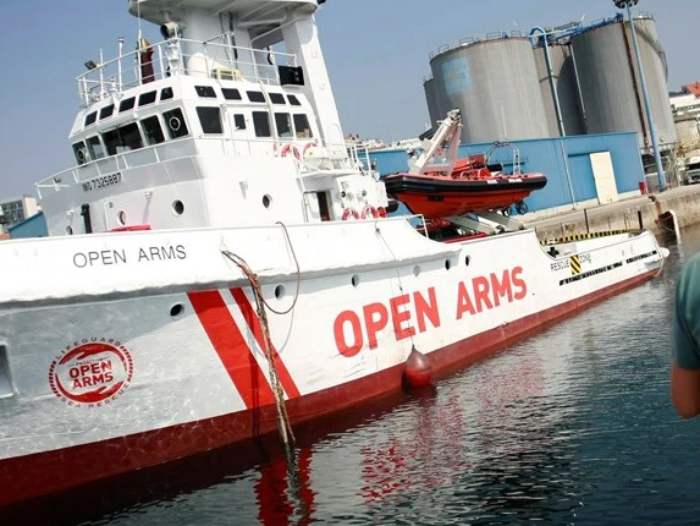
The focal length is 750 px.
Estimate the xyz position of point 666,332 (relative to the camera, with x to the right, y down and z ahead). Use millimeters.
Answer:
(6084, 1328, 13982)

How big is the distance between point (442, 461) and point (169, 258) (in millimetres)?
4376

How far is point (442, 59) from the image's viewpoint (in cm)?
5253

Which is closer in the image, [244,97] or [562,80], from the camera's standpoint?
[244,97]

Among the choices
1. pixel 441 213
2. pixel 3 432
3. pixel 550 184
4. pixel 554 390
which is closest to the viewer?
pixel 3 432

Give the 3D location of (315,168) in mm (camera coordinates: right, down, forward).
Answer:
(-609, -1721, 13565)

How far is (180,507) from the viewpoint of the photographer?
870 centimetres

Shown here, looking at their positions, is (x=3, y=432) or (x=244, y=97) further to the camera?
(x=244, y=97)

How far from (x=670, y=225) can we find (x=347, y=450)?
3094cm

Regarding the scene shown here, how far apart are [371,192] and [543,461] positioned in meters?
7.50

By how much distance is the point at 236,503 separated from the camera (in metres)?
8.50

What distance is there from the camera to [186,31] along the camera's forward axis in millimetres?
15021

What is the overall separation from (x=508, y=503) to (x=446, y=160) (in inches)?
638

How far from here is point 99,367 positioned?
9.43 metres

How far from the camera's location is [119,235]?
9800mm

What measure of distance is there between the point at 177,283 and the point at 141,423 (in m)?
1.84

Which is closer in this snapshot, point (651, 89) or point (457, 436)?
point (457, 436)

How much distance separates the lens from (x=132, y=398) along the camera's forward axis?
9.69 m

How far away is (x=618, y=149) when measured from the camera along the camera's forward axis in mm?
43020

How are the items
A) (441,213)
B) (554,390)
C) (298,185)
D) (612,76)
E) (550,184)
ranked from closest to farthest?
1. (554,390)
2. (298,185)
3. (441,213)
4. (550,184)
5. (612,76)

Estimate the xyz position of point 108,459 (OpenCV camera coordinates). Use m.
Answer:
(-3.01, 2.44, 9.67)

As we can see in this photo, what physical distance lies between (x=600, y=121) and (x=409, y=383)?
46.5 metres

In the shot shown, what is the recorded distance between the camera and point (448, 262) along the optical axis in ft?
47.8
